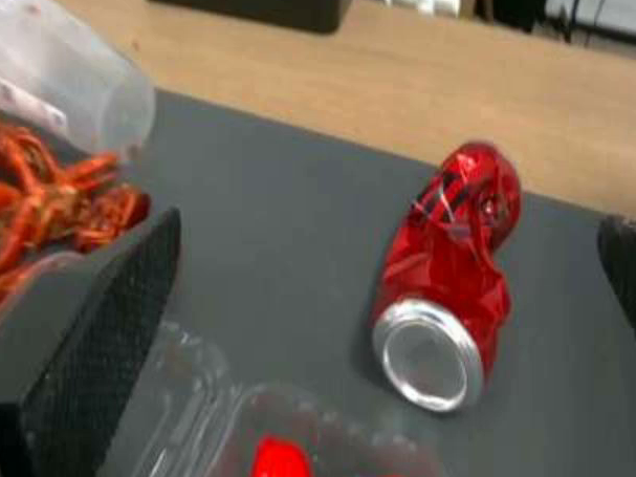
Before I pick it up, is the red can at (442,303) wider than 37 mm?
yes
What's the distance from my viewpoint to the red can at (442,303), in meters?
0.265 m
